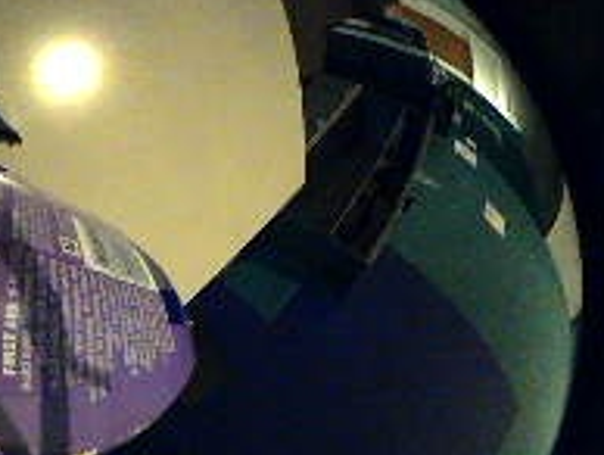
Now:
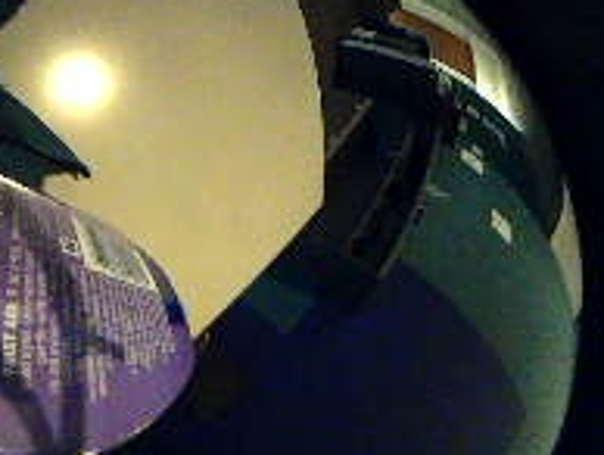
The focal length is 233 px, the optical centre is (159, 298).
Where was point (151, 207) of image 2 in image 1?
[98, 176]
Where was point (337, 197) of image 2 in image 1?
[321, 180]
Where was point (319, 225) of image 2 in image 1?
[300, 207]
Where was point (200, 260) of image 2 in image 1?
[163, 236]
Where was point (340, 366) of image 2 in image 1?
[325, 353]
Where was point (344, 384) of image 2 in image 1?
[329, 372]
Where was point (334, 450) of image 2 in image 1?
[320, 438]
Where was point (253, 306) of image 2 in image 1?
[232, 289]
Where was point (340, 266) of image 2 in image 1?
[325, 250]
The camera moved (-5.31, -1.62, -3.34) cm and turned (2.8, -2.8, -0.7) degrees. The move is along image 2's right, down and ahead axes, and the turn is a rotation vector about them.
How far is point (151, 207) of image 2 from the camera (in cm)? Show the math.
Same point in image 1: (98, 176)
Lens distortion: too large to triangulate
Depth ≈ 33.0 cm
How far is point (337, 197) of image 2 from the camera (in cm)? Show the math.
Same point in image 1: (321, 180)
Lens distortion: too large to triangulate
Depth ≈ 109.5 cm
